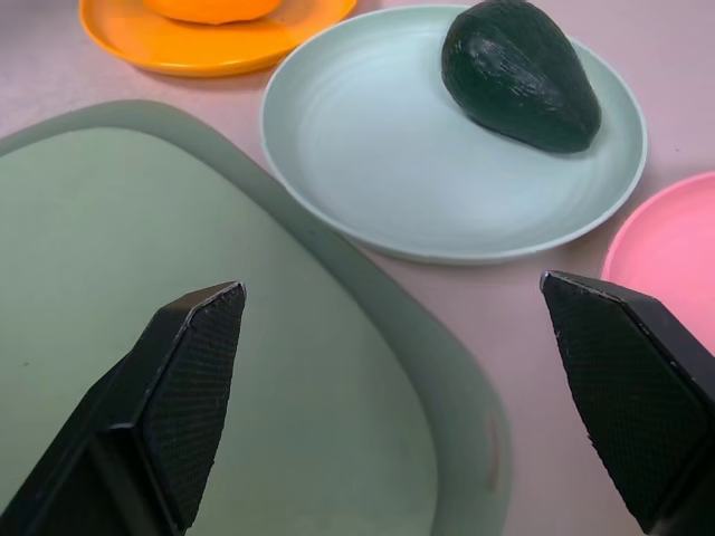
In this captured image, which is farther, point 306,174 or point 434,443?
point 306,174

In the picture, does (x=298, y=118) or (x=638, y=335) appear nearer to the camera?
(x=638, y=335)

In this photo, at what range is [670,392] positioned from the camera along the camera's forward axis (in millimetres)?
62

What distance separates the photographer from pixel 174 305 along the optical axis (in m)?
0.078

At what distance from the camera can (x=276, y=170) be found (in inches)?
8.21

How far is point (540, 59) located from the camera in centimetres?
20.6

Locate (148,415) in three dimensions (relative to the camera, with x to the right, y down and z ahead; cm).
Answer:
(-2.7, 2.0, 5.8)

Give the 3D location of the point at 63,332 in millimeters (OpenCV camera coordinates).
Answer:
(-122, 27, 185)

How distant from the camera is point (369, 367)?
0.556 ft

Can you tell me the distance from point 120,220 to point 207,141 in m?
0.067

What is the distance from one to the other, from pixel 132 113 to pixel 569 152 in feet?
0.834

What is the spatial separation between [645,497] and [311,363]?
0.394ft

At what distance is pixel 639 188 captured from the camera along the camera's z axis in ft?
0.713

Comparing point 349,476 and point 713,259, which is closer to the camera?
point 349,476

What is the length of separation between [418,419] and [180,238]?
0.444 ft

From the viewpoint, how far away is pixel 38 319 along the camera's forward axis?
0.618 ft

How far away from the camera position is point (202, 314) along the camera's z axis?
0.076m

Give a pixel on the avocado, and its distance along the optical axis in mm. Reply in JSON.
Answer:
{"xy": [521, 73], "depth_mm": 207}
